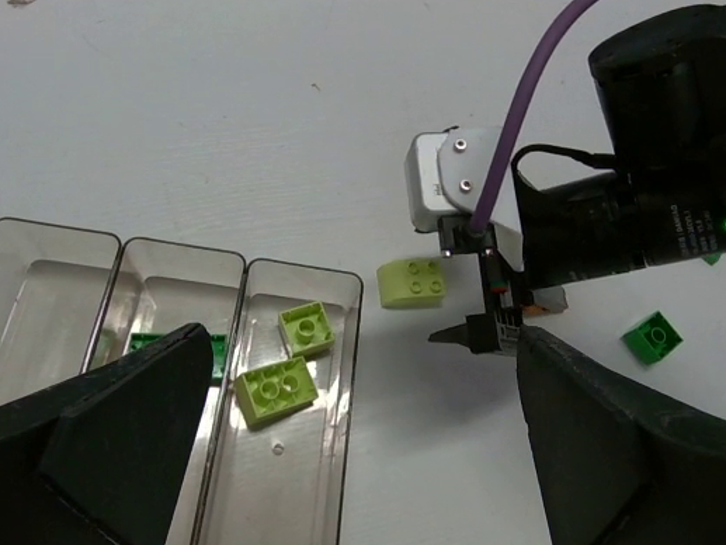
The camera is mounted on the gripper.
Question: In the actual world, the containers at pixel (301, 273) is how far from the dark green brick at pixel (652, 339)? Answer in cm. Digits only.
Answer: 29.3

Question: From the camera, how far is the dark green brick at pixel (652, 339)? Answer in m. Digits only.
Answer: 0.452

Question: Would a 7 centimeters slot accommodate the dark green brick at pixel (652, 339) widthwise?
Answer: yes

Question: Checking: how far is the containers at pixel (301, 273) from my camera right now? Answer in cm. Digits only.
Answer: 38.1

